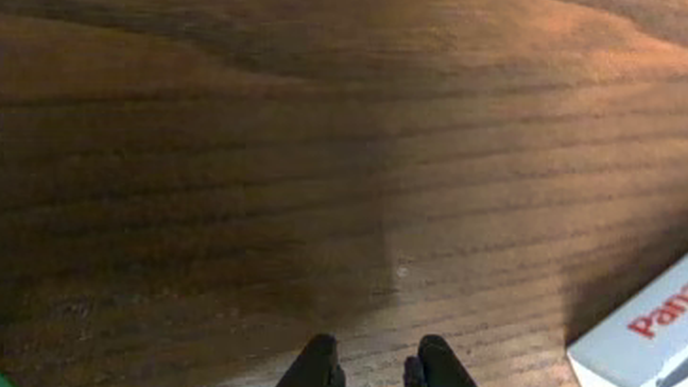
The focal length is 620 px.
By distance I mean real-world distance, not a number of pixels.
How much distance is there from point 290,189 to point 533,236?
0.051 m

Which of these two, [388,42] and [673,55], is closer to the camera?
[388,42]

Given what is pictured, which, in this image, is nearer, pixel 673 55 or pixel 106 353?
pixel 106 353

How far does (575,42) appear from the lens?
0.120m

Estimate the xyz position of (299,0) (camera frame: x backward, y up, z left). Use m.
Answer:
(-0.101, 0.032, 0.007)

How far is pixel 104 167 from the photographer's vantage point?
0.094 metres

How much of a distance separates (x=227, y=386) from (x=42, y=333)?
0.030 meters

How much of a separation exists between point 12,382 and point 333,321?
0.050 metres

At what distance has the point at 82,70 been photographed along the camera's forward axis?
0.092 meters

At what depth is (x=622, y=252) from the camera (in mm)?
131

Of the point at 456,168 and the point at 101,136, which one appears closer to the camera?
the point at 101,136

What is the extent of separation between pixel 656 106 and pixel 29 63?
0.120 metres

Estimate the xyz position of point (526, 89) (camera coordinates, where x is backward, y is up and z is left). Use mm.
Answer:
(-118, 20, -36)

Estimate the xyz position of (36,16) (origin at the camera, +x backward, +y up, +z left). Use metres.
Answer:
(-0.089, 0.026, 0.044)

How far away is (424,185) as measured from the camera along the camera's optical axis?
11.3cm

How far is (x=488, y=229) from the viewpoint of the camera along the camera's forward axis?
0.389 feet

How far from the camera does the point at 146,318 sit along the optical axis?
99 millimetres

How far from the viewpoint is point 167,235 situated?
0.099 meters

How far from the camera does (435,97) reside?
112 millimetres

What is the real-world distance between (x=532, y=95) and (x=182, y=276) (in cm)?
7.3

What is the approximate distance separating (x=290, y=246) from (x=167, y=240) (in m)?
0.020
